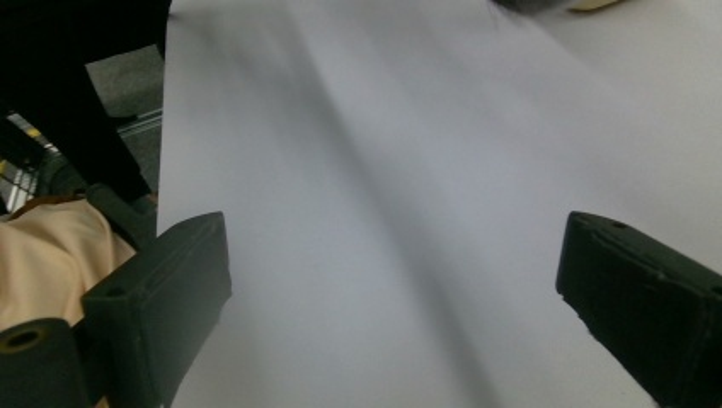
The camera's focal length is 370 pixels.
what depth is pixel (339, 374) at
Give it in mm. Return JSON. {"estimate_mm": 163}
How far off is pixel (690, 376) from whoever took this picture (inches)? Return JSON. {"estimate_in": 2.4}
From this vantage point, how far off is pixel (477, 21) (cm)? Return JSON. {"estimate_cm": 28.4}
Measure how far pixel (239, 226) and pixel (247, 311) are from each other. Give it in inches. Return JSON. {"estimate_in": 2.0}
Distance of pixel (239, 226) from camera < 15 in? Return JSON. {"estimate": true}
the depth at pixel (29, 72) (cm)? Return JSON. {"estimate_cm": 33.2}
